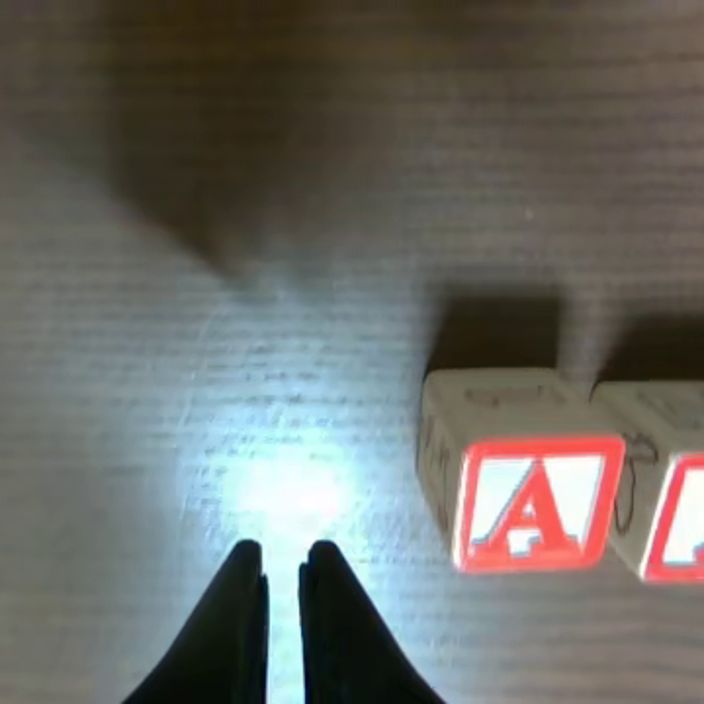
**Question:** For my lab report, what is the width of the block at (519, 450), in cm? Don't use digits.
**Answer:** four centimetres

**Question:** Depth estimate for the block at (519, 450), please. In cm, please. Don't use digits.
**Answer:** eleven centimetres

